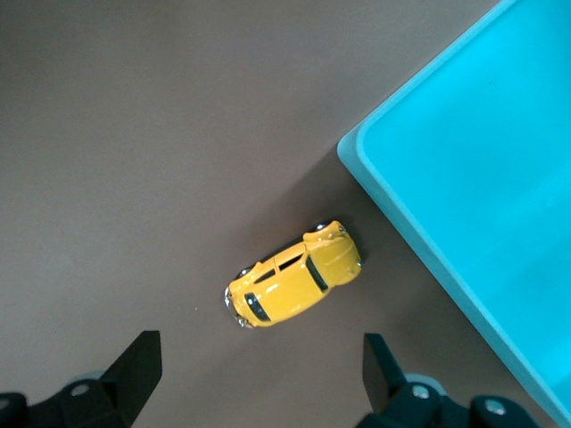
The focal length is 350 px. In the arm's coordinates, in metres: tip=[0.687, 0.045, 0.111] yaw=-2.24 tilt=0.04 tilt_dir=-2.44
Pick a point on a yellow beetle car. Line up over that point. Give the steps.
Yellow beetle car: at (284, 284)
Going straight down, the gripper lands at: (266, 284)
Offset right in the picture ≈ 0.013 m
Offset up in the picture ≈ 0.000 m
Picture right, in the arm's axes = (cos(yaw), sin(yaw)) = (cos(-2.24), sin(-2.24)) = (-0.620, -0.784)
Picture up, in the arm's axes = (-sin(yaw), cos(yaw)) = (0.784, -0.620)
Move = offset right * picture right + offset up * picture up = 0.013 * (-0.620, -0.784) + 0.000 * (0.784, -0.620) = (-0.008, -0.010) m
Target = tip + move = (0.687, 0.045) + (-0.008, -0.010) = (0.679, 0.035) m
Distance to move = sqrt((-0.008)^2 + (-0.010)^2) = 0.013 m
Lined up to begin with (within 0.02 m)? 0.013 < 0.02, so yes
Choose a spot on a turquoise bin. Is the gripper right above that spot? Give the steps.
Turquoise bin: at (462, 156)
Going straight down, the gripper lands at: (266, 284)
Offset right in the picture ≈ 0.158 m
Offset up in the picture ≈ 0.090 m
Picture right, in the arm's axes = (cos(yaw), sin(yaw)) = (cos(-2.24), sin(-2.24)) = (-0.620, -0.784)
Picture up, in the arm's axes = (-sin(yaw), cos(yaw)) = (0.784, -0.620)
Move = offset right * picture right + offset up * picture up = 0.158 * (-0.620, -0.784) + 0.090 * (0.784, -0.620) = (-0.027, -0.180) m
Target = tip + move = (0.687, 0.045) + (-0.027, -0.180) = (0.660, -0.135) m
Distance to move = sqrt((-0.027)^2 + (-0.180)^2) = 0.182 m
Lined up (within 0.02 m)? 0.182 >= 0.02, so no
